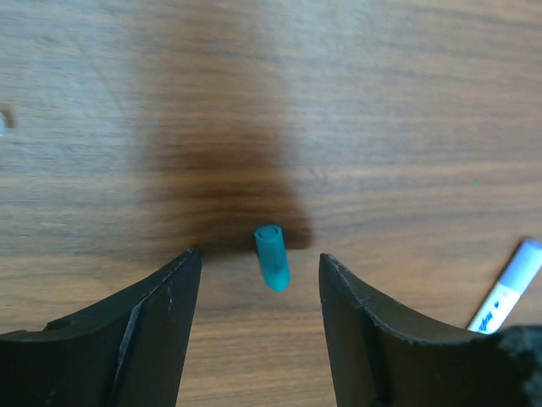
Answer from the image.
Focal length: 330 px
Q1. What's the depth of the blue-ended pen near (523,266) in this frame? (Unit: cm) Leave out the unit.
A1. 18.9

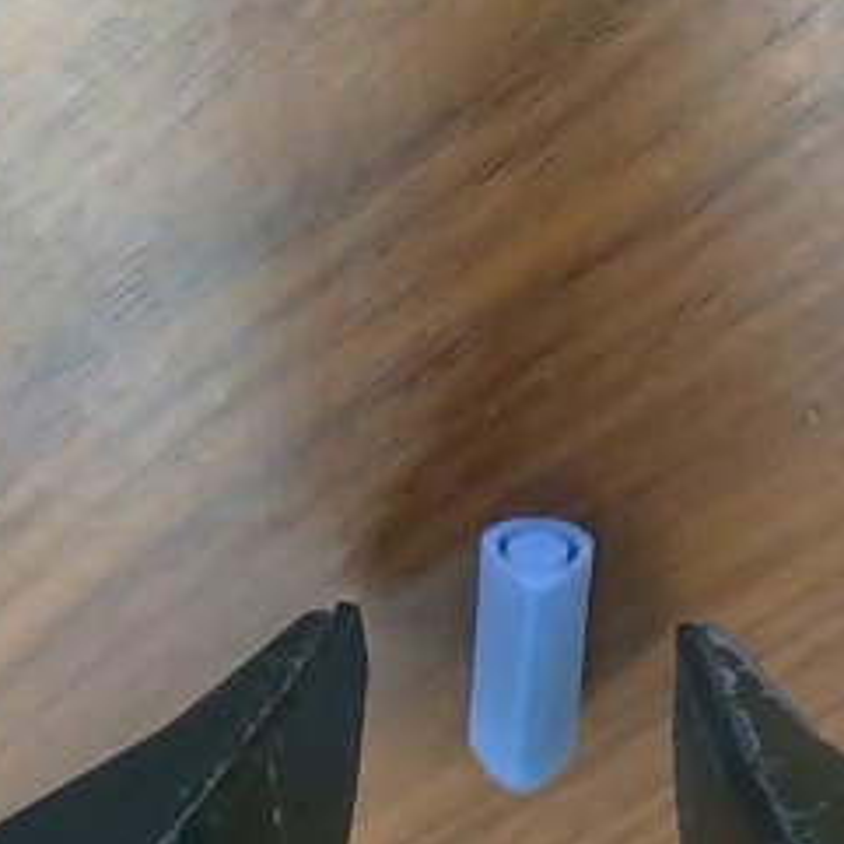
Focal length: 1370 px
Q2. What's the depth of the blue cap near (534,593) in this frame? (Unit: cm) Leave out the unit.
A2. 14.7

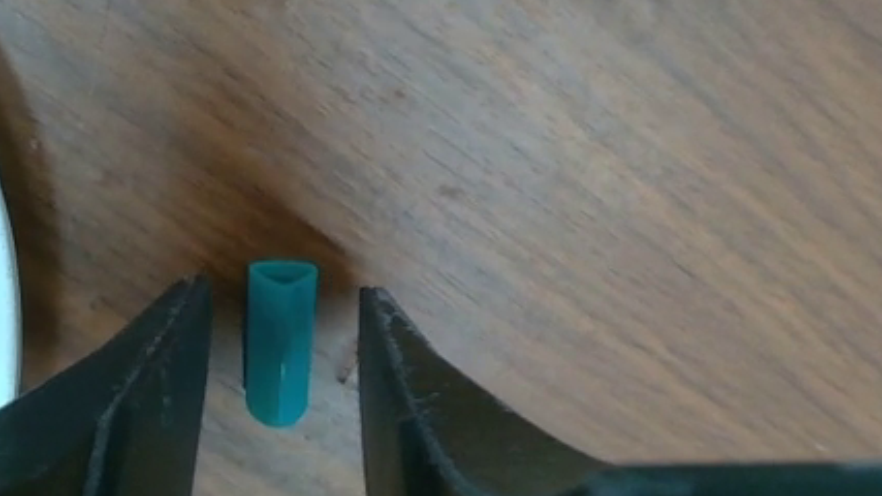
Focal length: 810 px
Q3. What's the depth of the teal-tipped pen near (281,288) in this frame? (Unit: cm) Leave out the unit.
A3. 14.7

